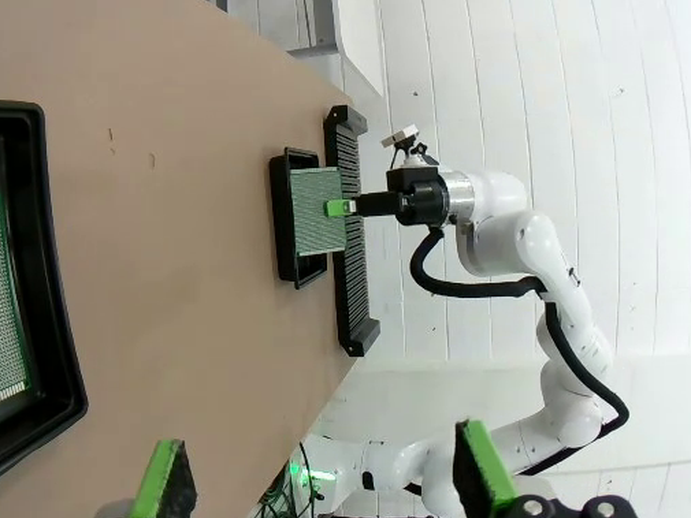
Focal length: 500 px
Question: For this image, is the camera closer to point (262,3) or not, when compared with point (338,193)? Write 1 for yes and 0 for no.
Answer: 0

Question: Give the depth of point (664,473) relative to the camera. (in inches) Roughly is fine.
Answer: about 76 inches

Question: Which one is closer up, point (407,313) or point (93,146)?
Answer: point (93,146)

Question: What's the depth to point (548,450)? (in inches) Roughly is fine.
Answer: about 33 inches

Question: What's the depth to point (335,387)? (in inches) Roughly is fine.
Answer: about 35 inches

